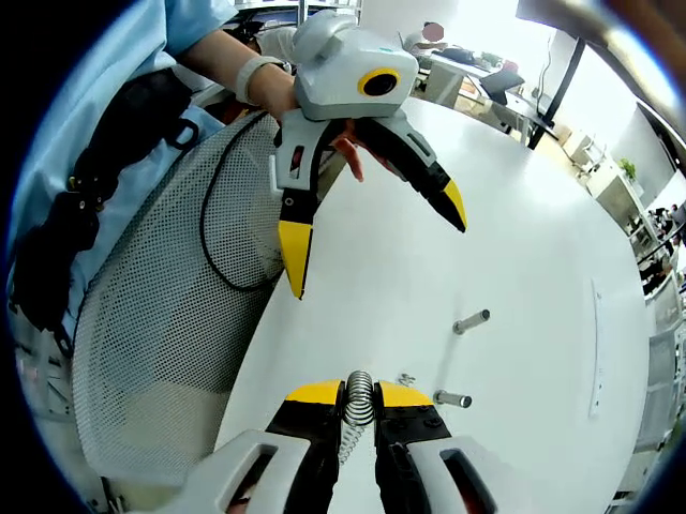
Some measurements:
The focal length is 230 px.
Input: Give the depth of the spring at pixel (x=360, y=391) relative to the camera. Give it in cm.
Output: In this image, the depth of the spring at pixel (x=360, y=391) is roughly 10.0 cm.
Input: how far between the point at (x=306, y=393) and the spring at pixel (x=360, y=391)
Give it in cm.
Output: A straight line from the point at (x=306, y=393) to the spring at pixel (x=360, y=391) would be 2.8 cm long.
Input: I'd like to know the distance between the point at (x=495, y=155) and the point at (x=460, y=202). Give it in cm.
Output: The estimated distance from the point at (x=460, y=202) to the point at (x=495, y=155) is 40.6 cm.
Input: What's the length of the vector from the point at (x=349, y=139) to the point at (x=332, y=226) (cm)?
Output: The straight-line distance between the point at (x=349, y=139) and the point at (x=332, y=226) is 12.2 cm.
